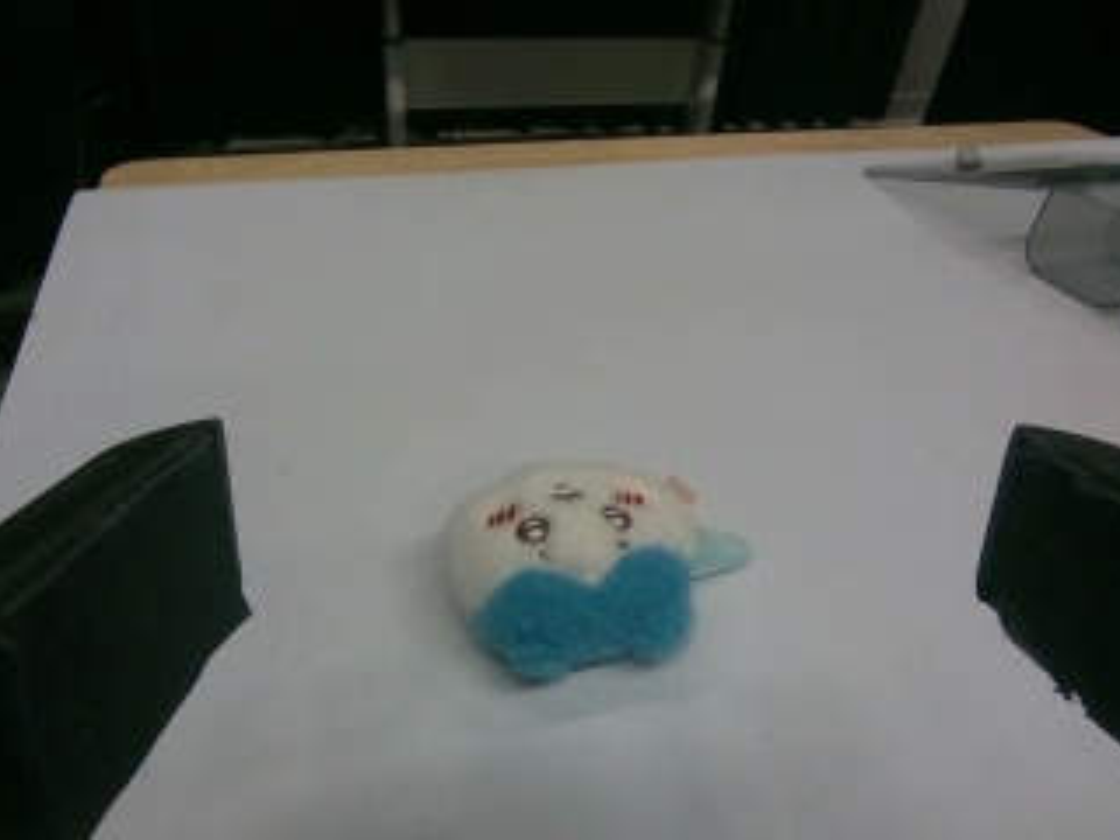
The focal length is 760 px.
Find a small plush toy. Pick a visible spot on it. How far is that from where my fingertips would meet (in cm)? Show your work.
Where the fingertips would meet: at (600, 470), depth ≈ 11.4 cm
Small plush toy: at (579, 547), depth ≈ 18.1 cm
Forward = object depth - fingertip depth = 18.1 - 11.4 = 6.7 cm
Right of the fingertips ≈ 0.1 cm
Down from the fingertips ≈ 2.3 cm
Total distance = √(forward² + right² + down²) = √(6.7² + 0.1² + 2.3²) = 7.1 cm
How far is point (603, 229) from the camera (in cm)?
40.0
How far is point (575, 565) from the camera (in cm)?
17.8
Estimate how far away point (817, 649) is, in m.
0.202
